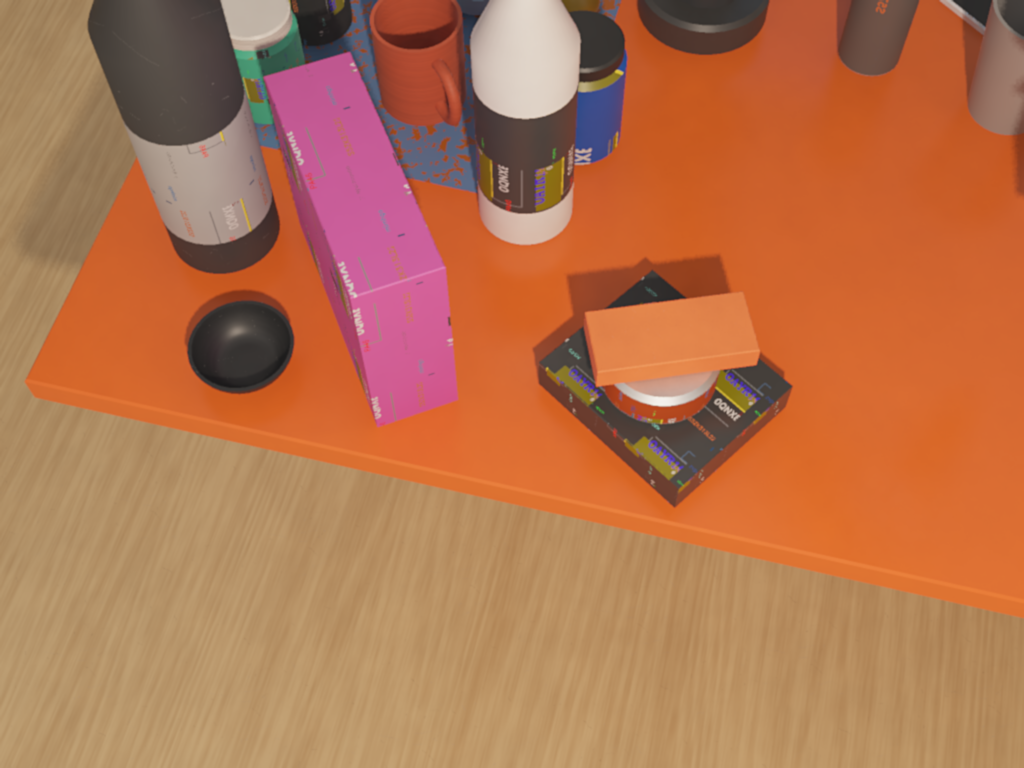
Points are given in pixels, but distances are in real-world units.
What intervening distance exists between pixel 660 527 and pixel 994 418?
10.36 inches

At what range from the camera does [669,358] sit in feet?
2.935

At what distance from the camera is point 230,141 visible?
0.927m

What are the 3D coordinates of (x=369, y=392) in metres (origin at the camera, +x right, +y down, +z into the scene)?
(-0.101, 0.006, 0.931)

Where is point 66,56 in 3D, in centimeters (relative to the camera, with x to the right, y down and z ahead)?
(-68.4, -50.3, 201.6)

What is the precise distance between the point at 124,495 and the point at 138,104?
2.859 feet

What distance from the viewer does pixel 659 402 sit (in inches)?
35.58

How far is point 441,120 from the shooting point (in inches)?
43.78

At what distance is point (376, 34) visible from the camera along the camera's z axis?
3.435ft

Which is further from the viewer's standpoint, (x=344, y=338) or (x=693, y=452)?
(x=344, y=338)

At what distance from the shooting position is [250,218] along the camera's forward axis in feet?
3.286

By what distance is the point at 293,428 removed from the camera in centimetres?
97.1

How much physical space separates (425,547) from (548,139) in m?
0.773

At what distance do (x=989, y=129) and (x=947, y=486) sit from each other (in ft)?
1.121

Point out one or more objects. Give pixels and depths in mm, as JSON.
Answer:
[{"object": "box", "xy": [366, 237], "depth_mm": 844}, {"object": "bowl", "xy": [241, 347], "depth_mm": 1002}]

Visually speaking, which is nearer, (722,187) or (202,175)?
(202,175)

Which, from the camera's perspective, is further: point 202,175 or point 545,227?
point 545,227

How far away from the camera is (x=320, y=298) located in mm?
1028
